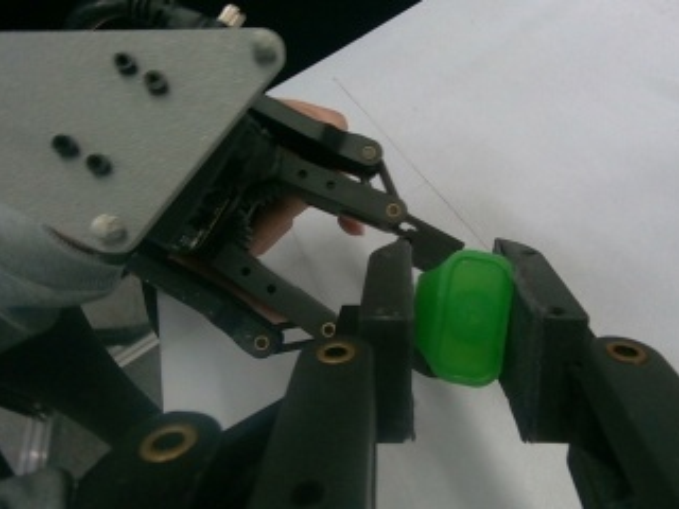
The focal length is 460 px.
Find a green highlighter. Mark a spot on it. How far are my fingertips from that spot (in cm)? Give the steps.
Where the fingertips would meet: at (447, 289), depth ≈ 11.2 cm
Green highlighter: at (463, 297), depth ≈ 9.0 cm
Ahead = object depth − fingertip depth = 9.0 − 11.2 = -2.2 cm
Right of the fingertips ≈ 0.1 cm
Down from the fingertips ≈ 0.0 cm
Total distance = √(ahead² + right² + down²) = √((-2.2)² + 0.1² + 0.0²) = 2.2 cm
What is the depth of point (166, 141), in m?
0.114
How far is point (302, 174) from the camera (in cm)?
16.0
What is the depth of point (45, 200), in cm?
11.1
